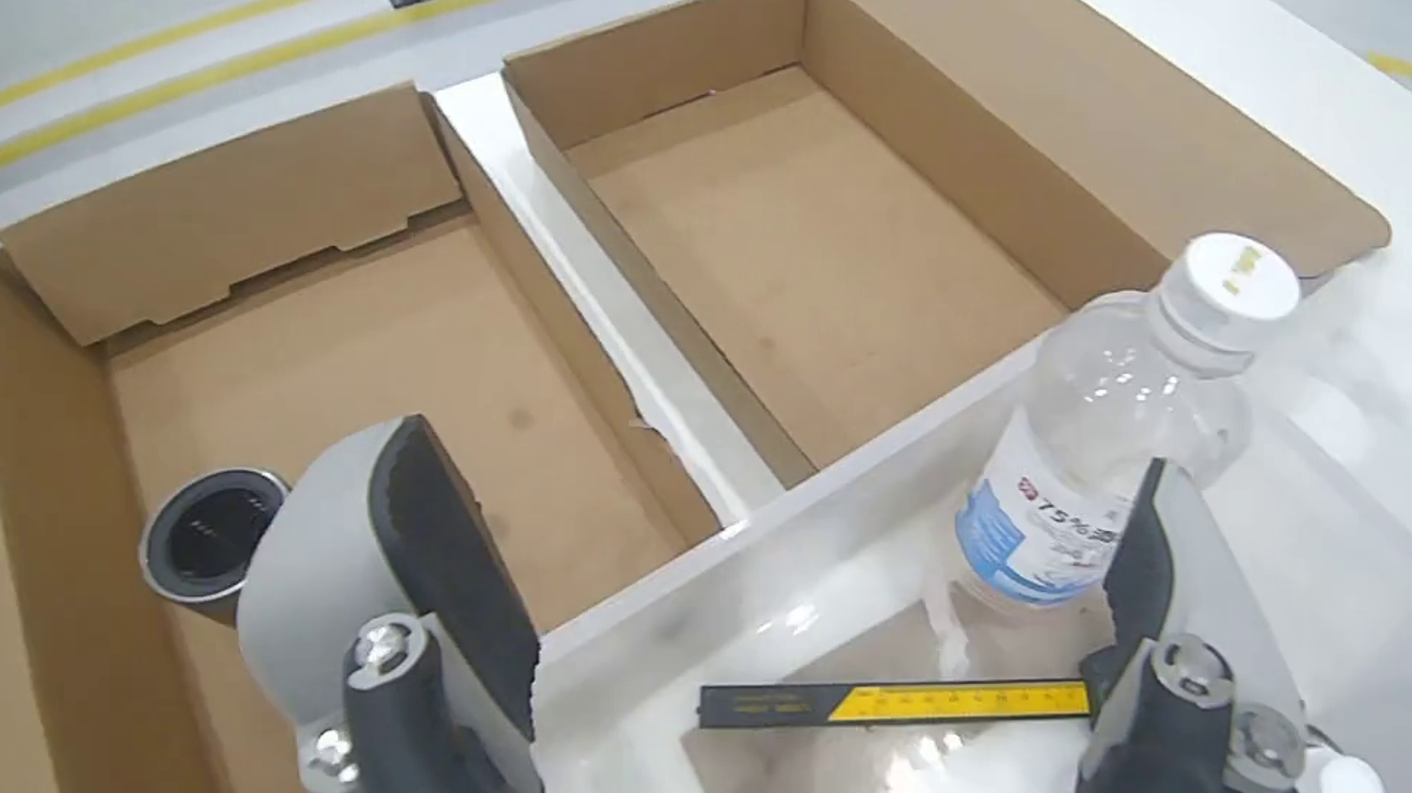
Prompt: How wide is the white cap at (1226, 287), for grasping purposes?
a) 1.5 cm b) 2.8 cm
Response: b)

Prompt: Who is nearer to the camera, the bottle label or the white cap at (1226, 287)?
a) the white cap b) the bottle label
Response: a)

